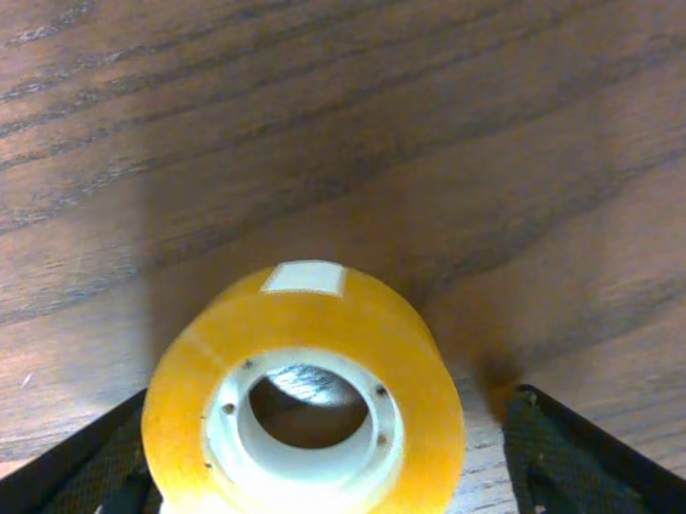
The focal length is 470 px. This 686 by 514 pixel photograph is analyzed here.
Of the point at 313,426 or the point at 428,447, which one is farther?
the point at 313,426

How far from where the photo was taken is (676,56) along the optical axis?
0.082m

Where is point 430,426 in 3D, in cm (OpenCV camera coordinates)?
(1.4, 2.8, 7.7)

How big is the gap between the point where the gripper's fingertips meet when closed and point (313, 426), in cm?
0.5

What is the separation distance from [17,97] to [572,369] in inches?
4.71

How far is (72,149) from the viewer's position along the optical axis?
0.086 metres

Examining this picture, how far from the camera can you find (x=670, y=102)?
8.3cm

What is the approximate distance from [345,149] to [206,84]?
0.028m

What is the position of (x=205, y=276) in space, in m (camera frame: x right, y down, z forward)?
(-0.027, 0.004, 0.091)

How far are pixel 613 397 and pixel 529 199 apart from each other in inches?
1.81

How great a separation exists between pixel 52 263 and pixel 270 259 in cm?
4.4

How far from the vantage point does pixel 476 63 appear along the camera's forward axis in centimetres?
8.2

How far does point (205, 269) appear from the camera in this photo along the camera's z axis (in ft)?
0.298

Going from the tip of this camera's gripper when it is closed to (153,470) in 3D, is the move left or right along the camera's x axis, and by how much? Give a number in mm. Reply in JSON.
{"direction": "left", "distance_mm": 30}

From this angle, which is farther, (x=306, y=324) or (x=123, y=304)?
(x=123, y=304)

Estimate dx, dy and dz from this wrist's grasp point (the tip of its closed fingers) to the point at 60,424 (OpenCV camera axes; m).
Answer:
(-0.060, 0.002, 0.005)

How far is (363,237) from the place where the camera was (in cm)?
8.9

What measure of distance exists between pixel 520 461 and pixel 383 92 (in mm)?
72

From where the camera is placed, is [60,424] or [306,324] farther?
[60,424]

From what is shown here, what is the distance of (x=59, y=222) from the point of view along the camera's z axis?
89mm

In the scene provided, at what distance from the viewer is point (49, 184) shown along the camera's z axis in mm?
87

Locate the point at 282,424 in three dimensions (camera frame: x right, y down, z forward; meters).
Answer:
(-0.013, 0.036, 0.098)

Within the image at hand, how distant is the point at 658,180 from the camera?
86 millimetres
